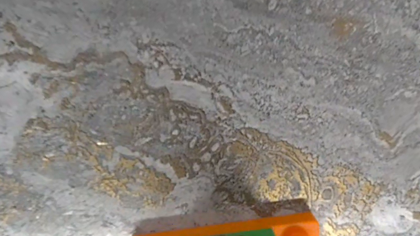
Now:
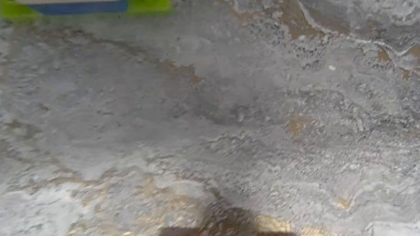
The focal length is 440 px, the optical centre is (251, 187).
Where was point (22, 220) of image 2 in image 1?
out of view
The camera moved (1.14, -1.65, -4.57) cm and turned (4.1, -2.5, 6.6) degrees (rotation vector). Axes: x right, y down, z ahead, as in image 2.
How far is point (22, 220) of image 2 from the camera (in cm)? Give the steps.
Match in image 1: out of view, so can't triangulate
Depth by eye: about 18.4 cm
